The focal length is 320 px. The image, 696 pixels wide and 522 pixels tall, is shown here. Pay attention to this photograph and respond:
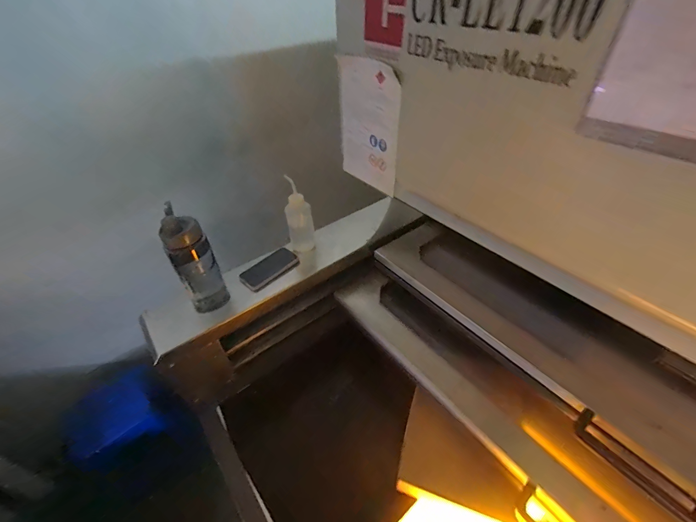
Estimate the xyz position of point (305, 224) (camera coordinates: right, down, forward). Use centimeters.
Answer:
(-12.7, -10.9, 95.0)

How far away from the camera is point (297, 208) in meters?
0.902

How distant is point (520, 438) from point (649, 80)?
0.783 metres

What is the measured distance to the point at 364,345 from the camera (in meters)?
0.997

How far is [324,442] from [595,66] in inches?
39.65

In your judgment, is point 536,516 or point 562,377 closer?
point 536,516

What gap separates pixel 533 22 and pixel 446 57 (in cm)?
15.1

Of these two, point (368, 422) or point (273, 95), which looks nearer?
point (368, 422)

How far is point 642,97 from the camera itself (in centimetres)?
38.7

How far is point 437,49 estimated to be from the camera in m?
0.579

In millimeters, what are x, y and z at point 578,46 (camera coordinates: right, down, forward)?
(299, -278, 418)

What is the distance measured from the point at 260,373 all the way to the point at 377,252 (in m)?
0.508

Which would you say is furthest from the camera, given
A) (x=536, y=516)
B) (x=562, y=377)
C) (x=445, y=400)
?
(x=445, y=400)

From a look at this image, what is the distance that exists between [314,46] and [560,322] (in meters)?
1.154

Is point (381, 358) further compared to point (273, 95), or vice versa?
point (273, 95)

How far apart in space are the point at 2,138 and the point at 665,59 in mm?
798

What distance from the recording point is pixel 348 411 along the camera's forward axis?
94.8cm

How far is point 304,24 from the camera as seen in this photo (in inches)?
40.71

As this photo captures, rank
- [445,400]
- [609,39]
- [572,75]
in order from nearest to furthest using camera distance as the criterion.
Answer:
[609,39] → [572,75] → [445,400]

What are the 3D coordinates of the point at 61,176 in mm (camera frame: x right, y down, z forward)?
(-558, -164, 627)

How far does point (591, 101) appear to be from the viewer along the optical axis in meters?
0.428

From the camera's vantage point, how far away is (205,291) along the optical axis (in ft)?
2.577

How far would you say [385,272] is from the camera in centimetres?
98.0
